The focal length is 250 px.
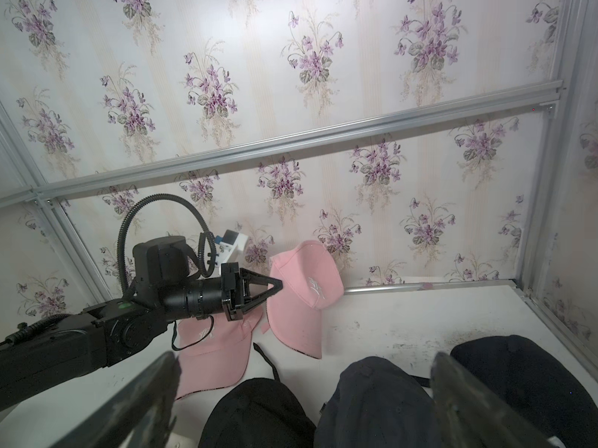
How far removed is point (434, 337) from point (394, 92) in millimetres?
472

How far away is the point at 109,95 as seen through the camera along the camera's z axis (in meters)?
0.59

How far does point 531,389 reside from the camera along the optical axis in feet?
1.03

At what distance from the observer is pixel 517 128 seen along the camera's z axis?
50.1cm

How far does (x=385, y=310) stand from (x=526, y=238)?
35.7 centimetres

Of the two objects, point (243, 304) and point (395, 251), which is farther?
point (395, 251)

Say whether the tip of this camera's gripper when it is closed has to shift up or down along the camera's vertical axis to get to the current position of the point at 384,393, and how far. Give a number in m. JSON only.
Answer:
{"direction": "down", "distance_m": 0.157}

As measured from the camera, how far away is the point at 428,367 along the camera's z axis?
45.9 centimetres

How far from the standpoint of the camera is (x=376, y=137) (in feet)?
1.82

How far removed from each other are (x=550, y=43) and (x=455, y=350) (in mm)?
526

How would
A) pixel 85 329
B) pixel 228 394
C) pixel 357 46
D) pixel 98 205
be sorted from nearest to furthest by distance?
1. pixel 85 329
2. pixel 228 394
3. pixel 357 46
4. pixel 98 205

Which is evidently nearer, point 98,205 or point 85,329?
point 85,329

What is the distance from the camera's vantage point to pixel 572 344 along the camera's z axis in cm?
48.4

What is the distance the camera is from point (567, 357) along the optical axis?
0.43 m

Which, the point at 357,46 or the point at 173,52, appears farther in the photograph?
the point at 173,52

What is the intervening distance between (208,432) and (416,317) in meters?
0.45

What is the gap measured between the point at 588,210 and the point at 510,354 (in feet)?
1.09

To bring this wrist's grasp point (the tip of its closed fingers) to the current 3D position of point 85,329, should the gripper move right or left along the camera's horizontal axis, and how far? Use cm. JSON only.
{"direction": "left", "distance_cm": 25.1}

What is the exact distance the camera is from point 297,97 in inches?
21.42

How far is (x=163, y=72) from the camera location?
557mm

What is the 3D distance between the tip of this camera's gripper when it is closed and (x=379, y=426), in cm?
31.0

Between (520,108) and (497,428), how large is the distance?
62.6cm

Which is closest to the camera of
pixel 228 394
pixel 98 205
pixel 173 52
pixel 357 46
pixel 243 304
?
pixel 228 394

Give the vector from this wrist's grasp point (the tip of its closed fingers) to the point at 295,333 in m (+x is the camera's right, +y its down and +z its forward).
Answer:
(-0.007, 0.133, 0.356)

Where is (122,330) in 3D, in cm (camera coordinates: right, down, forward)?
(-22.6, 12.7, 32.2)

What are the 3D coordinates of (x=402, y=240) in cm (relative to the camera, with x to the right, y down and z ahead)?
(26.6, 4.1, 64.4)

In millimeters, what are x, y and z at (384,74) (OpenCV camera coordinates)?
(172, -281, 504)
